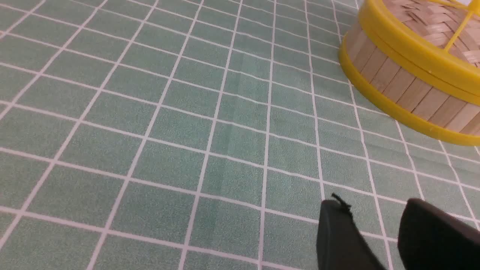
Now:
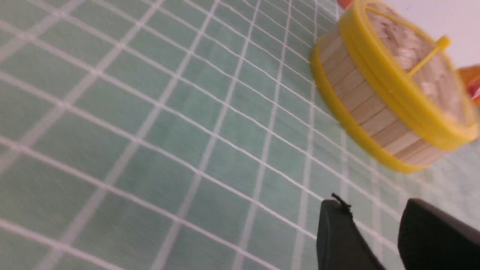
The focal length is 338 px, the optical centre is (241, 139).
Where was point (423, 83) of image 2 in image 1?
[464, 53]
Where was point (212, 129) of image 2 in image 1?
[261, 162]
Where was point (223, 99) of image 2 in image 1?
[263, 128]
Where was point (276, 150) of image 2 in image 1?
[331, 163]
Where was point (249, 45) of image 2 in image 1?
[275, 66]
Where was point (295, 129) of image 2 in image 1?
[343, 136]
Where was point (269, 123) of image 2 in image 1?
[314, 138]
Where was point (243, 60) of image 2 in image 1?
[273, 84]
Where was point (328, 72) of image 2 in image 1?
[361, 68]
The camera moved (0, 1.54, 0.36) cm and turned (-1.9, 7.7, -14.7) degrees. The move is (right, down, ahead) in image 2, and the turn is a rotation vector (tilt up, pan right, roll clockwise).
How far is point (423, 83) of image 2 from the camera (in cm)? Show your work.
Match in image 1: (464, 53)
Lens distortion: small
Corrected for the turn = (464, 53) rotated by (1.9, -7.7, 14.7) degrees = (420, 98)
Shift in y = 98 − 83 = 15 px
Pixels from centre = 98 − 139 = -41 px
Depth = (focal length × move down − pixels from centre × move ahead) ÷ shift = (338 × 1.54 − (-41) × 0.36) ÷ 15 = (520.52 − (-14.76)) ÷ 15 = 535.28 ÷ 15 = 35.7 cm
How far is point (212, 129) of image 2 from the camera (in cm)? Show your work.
Match in image 1: (261, 162)
Lens distortion: small
Corrected for the turn = (261, 162) rotated by (1.9, -7.7, 14.7) degrees = (211, 149)
Shift in y = 149 − 129 = 20 px
Pixels from centre = 149 − 139 = 10 px
Depth = (focal length × move down − pixels from centre × move ahead) ÷ shift = (338 × 1.54 − 10 × 0.36) ÷ 20 = (520.52 − 3.6) ÷ 20 = 516.92 ÷ 20 = 25.8 cm
